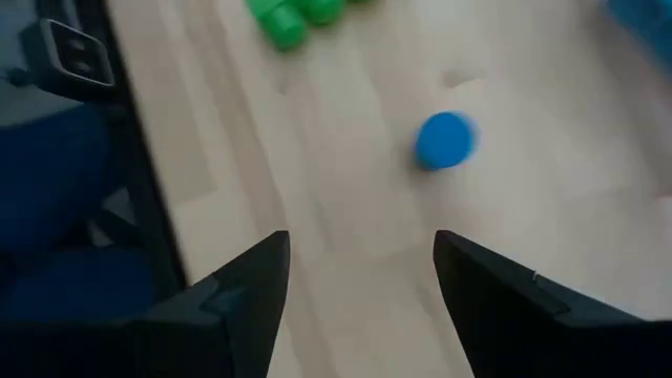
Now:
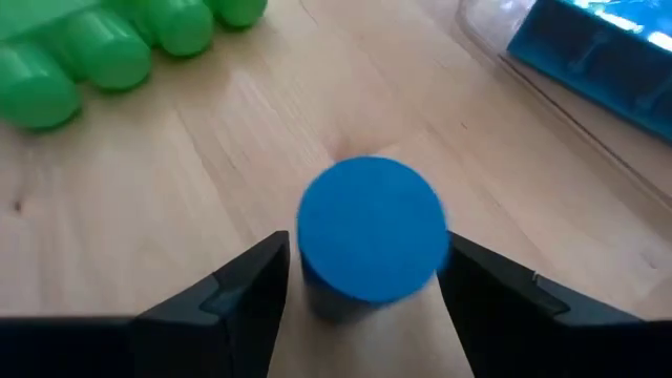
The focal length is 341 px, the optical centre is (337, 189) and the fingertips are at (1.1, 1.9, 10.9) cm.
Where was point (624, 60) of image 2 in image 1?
out of view
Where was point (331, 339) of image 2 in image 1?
[423, 179]
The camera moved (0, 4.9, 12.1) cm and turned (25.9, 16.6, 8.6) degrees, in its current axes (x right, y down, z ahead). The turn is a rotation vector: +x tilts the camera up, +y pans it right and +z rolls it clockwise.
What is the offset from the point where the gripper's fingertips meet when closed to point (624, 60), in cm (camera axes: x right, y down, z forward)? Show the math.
Match in image 1: out of view, so can't triangulate
Depth ≈ 14.4 cm
Right of the camera ≈ 12.3 cm
Down from the camera ≈ -5.5 cm
Offset = (right, down, depth) − fingertips = (12.3, -5.5, 14.4) − (1.1, 1.9, 10.9) = (11.2, -7.4, 3.5) cm
Between the fingers? no
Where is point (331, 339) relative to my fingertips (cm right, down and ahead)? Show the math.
Match in image 1: (423, 179)
Lens distortion: small
Corrected for the turn = (423, 179) rotated by (-25.9, -16.6, -8.6) degrees = (334, 334)
Parallax in y = 334 − 339 = -5 px, too small to triangulate
Depth ≈ 11.2 cm
Right of the camera = (x − centre x) × depth / focal length = (331 − 337) × 11.2 / 341 = -0.2 cm
Down from the camera = (y − centre y) × depth / focal length = (339 − 189) × 11.2 / 341 = 4.9 cm
Offset = (right, down, depth) − fingertips = (-0.2, 4.9, 11.2) − (1.1, 1.9, 10.9) = (-1.3, 3.0, 0.3) cm
Between the fingers? no
